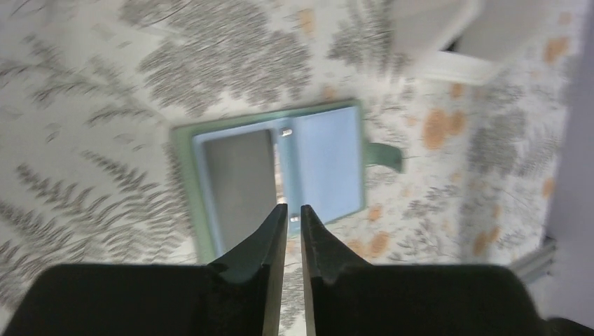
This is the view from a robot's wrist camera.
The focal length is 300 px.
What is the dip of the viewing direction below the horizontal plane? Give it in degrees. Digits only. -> 57
